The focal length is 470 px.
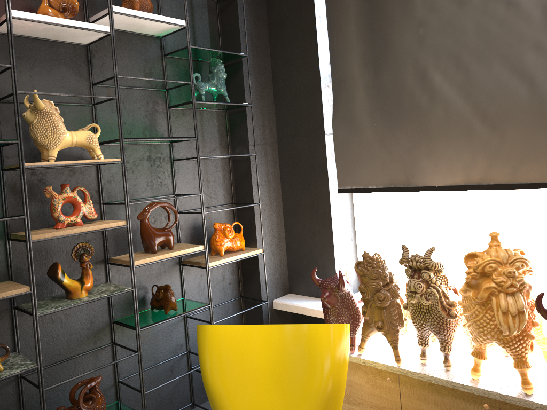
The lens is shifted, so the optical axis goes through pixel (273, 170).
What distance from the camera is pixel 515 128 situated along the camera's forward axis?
2404 millimetres

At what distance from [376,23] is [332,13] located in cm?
36

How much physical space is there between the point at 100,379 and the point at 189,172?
131 cm

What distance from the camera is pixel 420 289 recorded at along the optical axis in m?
2.08

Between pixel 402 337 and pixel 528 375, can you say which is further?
pixel 402 337

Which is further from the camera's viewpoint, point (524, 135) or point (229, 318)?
point (229, 318)

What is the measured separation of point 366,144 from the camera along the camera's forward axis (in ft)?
9.80

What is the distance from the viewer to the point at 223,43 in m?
3.40

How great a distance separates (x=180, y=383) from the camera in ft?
9.80

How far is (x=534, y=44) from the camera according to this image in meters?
2.33

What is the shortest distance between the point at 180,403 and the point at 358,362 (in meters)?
1.28

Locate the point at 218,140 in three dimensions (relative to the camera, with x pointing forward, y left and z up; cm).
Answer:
(332, 39, 21)

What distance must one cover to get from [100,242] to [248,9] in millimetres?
1871

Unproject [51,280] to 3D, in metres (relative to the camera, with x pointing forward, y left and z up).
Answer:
(2.44, 1.15, -0.56)

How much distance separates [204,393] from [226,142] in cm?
169

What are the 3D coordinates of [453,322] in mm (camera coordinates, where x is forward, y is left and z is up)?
(2120, -809, -682)

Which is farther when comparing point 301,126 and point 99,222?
point 301,126

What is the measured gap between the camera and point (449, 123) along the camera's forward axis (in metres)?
2.61

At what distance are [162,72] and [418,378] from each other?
2248 mm

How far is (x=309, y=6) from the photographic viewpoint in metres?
3.23

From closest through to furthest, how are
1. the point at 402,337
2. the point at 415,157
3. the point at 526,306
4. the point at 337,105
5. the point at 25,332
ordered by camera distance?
the point at 526,306 → the point at 25,332 → the point at 402,337 → the point at 415,157 → the point at 337,105

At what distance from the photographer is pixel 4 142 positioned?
6.76ft

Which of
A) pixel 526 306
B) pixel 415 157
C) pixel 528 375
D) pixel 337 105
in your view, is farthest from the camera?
pixel 337 105
